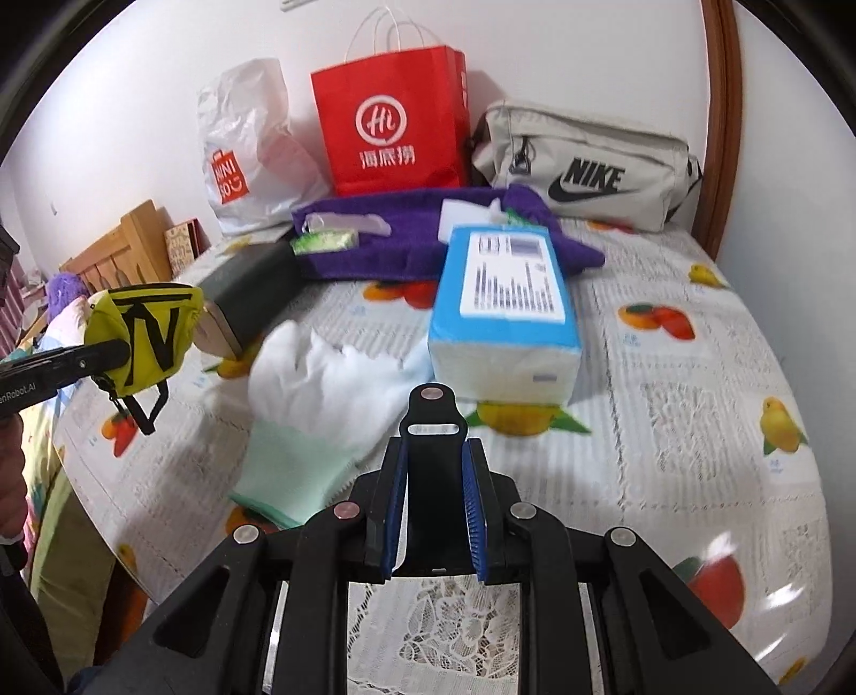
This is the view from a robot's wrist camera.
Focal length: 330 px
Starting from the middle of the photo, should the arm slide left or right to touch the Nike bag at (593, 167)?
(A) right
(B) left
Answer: A
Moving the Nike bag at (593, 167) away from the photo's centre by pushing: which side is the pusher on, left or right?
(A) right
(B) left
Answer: B
